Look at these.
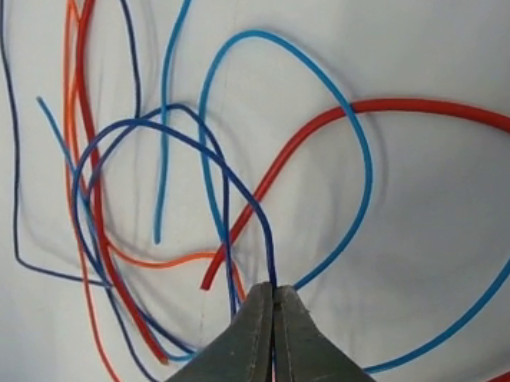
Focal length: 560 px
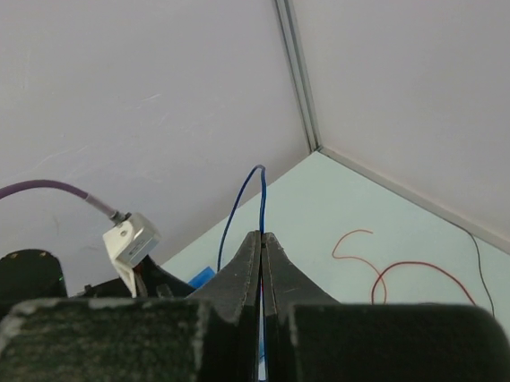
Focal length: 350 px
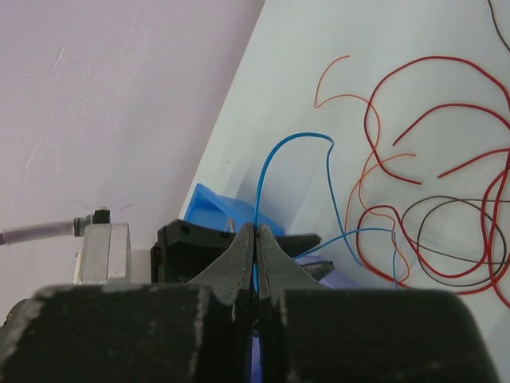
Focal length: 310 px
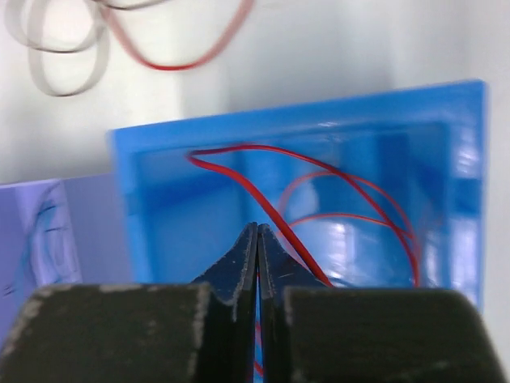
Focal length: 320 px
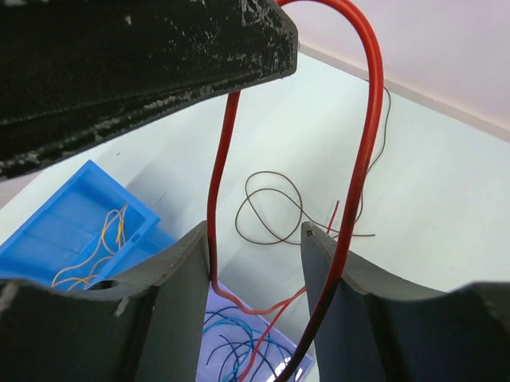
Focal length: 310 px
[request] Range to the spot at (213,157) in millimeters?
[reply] 537 millimetres
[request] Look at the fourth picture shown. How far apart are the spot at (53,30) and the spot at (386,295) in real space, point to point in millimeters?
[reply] 375 millimetres
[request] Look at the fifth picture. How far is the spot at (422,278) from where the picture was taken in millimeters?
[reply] 400 millimetres
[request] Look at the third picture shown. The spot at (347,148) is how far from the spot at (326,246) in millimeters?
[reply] 155 millimetres
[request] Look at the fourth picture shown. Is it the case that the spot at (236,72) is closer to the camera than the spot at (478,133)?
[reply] no
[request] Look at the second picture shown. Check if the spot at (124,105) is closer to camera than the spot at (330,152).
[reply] yes
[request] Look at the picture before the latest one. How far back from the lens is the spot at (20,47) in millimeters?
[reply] 320 millimetres
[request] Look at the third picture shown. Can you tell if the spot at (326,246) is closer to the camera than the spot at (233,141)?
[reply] yes
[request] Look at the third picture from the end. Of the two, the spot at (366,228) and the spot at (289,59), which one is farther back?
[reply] the spot at (289,59)
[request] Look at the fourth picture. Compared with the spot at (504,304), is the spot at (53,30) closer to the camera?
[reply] no
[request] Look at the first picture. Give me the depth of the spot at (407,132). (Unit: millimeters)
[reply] 143 millimetres
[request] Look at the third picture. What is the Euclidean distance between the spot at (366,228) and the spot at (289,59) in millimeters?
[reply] 363 millimetres
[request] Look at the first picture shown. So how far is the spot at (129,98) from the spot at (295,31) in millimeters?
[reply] 78 millimetres
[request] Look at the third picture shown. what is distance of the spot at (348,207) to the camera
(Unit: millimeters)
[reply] 463 millimetres
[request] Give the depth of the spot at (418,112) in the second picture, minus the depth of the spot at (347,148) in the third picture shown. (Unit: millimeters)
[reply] 131 millimetres
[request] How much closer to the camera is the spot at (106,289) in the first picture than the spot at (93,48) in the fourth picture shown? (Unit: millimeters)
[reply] 50 millimetres
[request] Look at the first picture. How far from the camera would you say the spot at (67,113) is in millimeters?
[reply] 239 millimetres
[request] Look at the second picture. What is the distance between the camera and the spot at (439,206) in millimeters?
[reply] 698 millimetres
